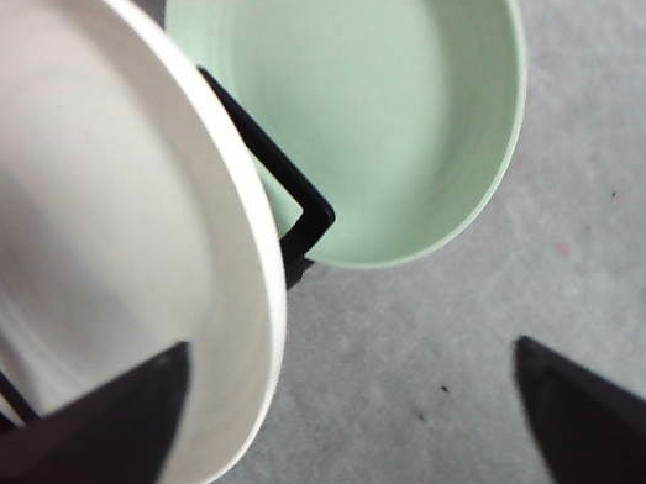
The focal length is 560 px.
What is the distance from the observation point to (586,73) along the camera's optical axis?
0.528m

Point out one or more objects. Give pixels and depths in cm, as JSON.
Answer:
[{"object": "pale green plate", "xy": [358, 96], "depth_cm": 28.7}]

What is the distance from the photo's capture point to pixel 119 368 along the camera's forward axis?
0.241 metres

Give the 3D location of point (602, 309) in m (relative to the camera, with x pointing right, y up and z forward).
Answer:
(0.213, -0.052, 0.420)

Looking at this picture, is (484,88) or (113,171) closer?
(113,171)

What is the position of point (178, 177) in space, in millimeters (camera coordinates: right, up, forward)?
(-51, 23, 200)

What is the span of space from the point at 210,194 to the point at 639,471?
5.52 inches

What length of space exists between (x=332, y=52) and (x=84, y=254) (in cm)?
15.4

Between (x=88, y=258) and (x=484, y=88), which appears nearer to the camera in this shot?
(x=88, y=258)

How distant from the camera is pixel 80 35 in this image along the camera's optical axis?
191 millimetres

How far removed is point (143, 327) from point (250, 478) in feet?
0.380

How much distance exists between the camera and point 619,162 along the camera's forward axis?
49.2 centimetres

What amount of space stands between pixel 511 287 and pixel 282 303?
27.5 centimetres

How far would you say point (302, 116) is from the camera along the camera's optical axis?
0.987 ft

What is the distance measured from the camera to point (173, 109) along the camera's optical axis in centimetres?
17.5

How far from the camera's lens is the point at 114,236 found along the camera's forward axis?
0.223 metres

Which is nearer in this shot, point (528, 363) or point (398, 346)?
point (528, 363)

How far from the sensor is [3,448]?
0.087 meters
